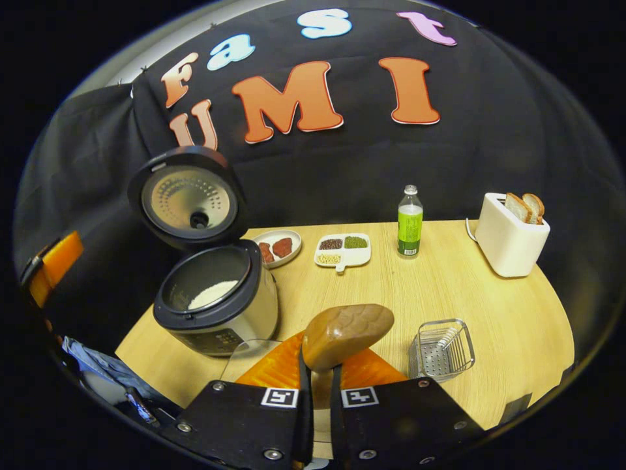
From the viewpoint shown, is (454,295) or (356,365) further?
(454,295)

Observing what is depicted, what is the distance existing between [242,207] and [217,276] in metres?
0.196

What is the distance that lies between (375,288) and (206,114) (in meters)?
0.917

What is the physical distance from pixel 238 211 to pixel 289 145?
1.370ft

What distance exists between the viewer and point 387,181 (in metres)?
0.659

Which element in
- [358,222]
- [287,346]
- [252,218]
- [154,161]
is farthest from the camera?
[252,218]

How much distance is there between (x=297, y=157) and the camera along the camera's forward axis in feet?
2.245

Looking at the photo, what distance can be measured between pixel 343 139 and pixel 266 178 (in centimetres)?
33.6

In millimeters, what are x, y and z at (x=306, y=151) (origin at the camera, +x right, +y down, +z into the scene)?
(-23, -327, 662)

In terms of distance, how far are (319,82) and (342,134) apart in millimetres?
229

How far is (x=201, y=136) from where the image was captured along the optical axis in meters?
0.684

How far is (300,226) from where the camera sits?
0.812 metres

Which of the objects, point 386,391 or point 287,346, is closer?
point 386,391

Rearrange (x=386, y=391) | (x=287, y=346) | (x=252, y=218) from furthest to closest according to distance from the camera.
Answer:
(x=252, y=218)
(x=287, y=346)
(x=386, y=391)

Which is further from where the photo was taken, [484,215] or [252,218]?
[252,218]

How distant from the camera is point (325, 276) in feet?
1.723

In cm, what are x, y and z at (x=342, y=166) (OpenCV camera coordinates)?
(10.0, -26.4, 66.9)

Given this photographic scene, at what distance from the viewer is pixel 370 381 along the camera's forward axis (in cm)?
7.4

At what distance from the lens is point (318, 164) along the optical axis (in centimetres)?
68.2

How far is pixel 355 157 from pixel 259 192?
1.332 ft

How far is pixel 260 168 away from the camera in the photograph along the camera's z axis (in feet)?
2.418

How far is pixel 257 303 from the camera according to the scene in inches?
11.90

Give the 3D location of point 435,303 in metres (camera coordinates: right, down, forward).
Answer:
(0.259, 0.164, 0.360)
